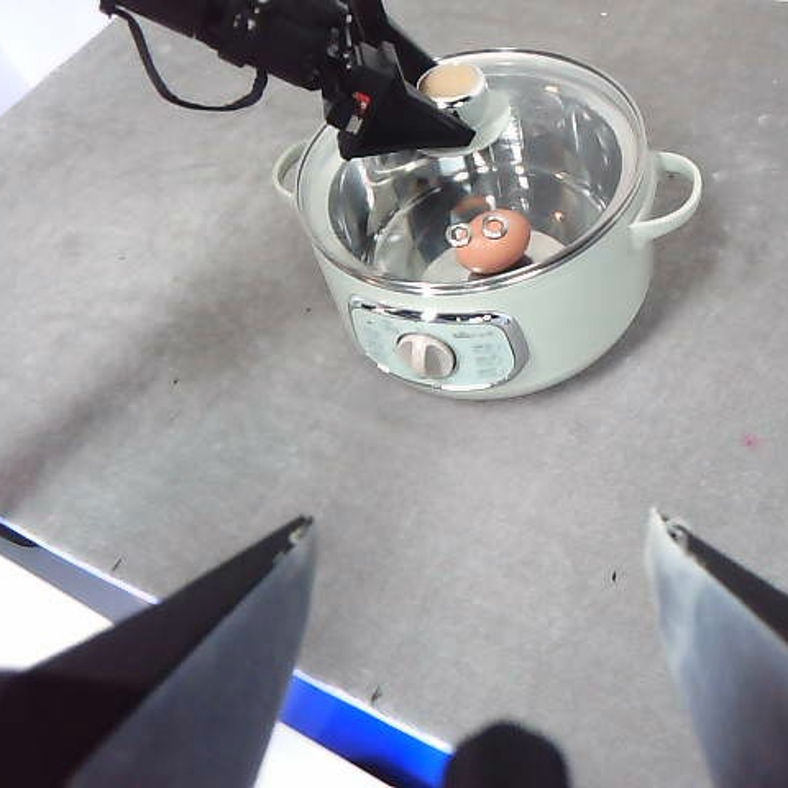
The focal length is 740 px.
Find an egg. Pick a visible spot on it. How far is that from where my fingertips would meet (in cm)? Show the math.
Where the fingertips would meet: pixel (494, 534), depth ~ 13.4 cm
Egg: pixel (494, 242), depth ~ 53.6 cm
Ahead = object depth - fingertip depth = 53.6 - 13.4 = 40.2 cm
Right of the fingertips ~ 0.0 cm
Down from the fingertips ~ -13.5 cm
Total distance = sqrt(ahead**2 + right**2 + down**2) = sqrt(40.2**2 + 0.0**2 + (-13.5)**2) = 42.4 cm
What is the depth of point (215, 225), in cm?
70.5
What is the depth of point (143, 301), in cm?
66.5
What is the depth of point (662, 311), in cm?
57.1
